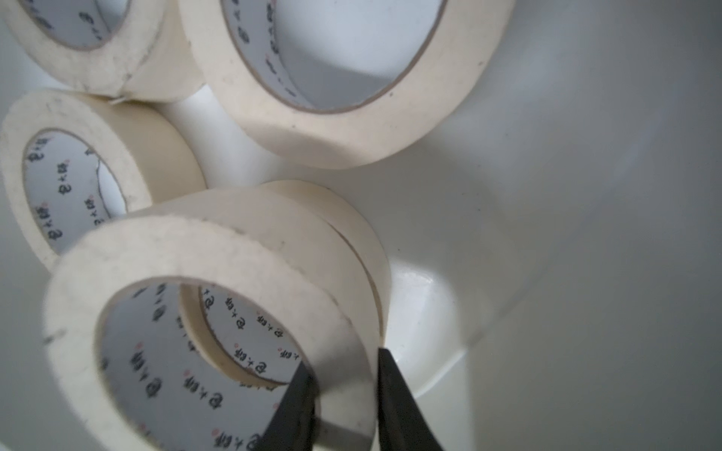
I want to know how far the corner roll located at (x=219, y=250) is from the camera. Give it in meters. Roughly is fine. 0.06
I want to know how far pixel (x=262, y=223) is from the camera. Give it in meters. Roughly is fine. 0.07
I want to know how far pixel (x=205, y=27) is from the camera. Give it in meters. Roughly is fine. 0.10
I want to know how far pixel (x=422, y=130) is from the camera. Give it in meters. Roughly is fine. 0.09
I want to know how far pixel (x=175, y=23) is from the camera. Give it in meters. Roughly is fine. 0.10
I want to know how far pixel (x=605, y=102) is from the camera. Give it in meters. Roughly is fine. 0.10
